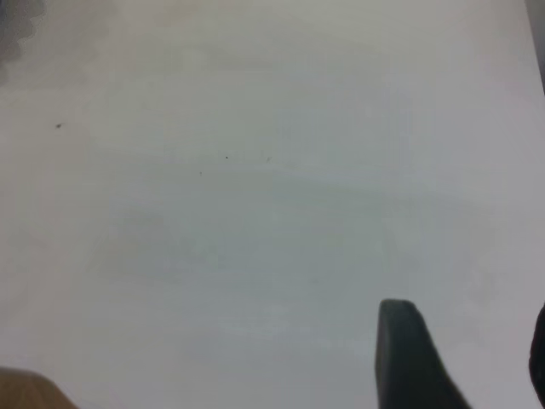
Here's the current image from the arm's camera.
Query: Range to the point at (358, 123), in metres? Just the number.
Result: 0.558
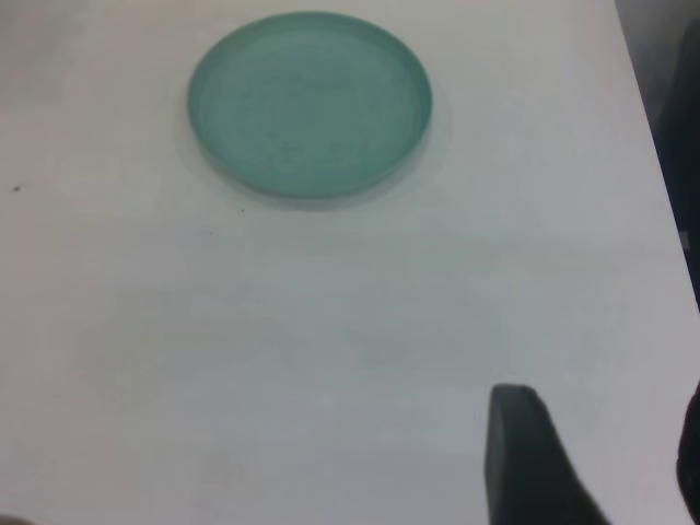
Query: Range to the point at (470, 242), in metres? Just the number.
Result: 0.513
